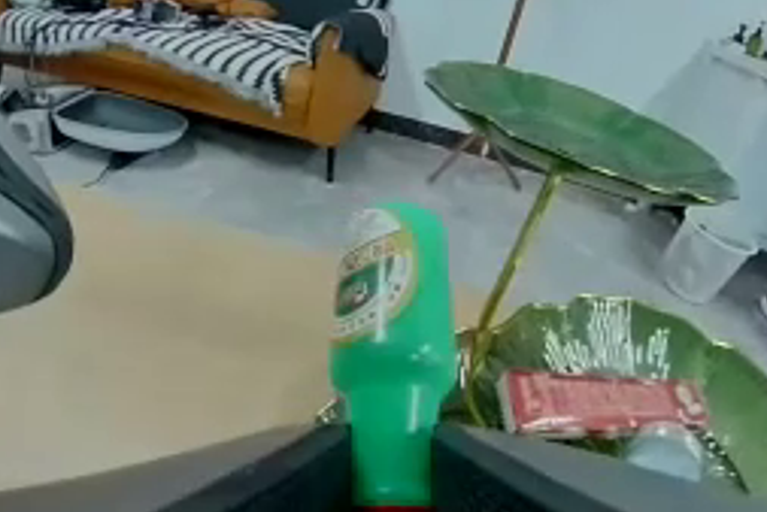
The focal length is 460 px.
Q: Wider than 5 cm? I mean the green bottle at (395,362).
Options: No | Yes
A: No
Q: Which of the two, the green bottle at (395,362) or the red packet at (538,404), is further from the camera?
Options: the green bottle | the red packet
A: the red packet
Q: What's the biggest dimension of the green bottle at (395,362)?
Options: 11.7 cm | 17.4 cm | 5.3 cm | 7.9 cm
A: 7.9 cm
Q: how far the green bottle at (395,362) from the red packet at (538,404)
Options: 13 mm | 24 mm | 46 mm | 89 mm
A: 89 mm
